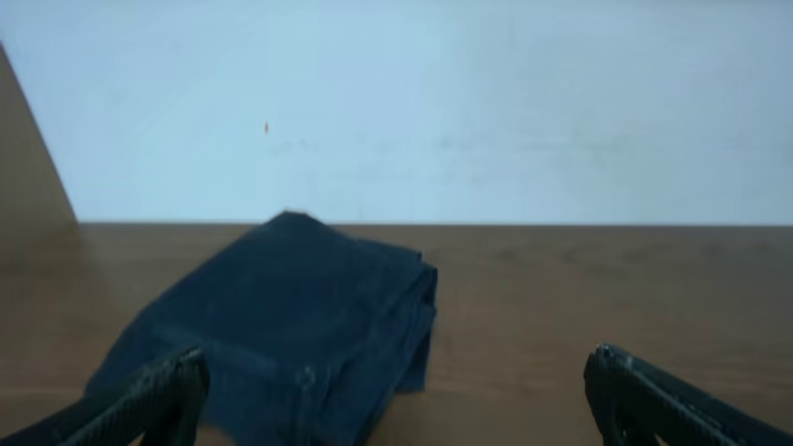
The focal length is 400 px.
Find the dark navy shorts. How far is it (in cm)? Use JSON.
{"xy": [304, 309], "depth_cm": 38.9}
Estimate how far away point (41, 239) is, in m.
0.624
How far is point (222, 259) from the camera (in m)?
0.439
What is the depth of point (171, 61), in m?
0.549
